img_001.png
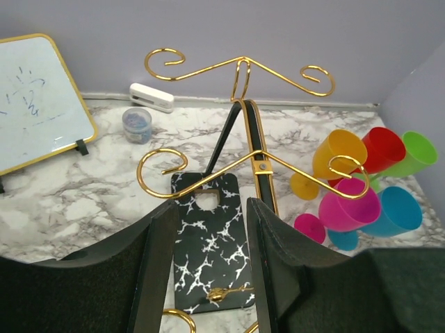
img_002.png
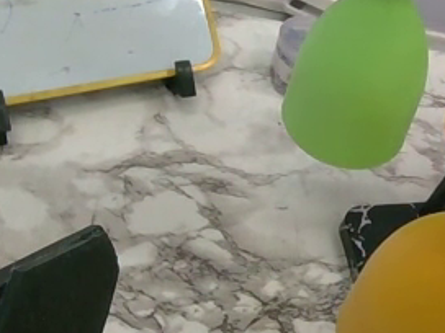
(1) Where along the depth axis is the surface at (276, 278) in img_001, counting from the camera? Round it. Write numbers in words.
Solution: seven centimetres
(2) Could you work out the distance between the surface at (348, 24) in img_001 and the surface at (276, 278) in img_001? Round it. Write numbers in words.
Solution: sixty-nine centimetres
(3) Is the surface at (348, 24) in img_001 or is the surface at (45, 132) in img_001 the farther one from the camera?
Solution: the surface at (348, 24) in img_001
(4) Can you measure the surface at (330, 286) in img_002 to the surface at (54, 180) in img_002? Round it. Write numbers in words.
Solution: twenty-two centimetres
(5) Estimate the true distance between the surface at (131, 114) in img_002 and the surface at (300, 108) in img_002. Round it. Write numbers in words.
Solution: twenty-one centimetres
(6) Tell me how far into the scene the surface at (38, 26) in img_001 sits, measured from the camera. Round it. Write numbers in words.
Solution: forty-nine centimetres
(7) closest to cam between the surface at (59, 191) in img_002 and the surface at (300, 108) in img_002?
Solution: the surface at (300, 108) in img_002
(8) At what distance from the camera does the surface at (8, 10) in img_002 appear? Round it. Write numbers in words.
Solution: fifty-one centimetres
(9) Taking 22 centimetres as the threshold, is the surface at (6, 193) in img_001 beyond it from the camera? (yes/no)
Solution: yes
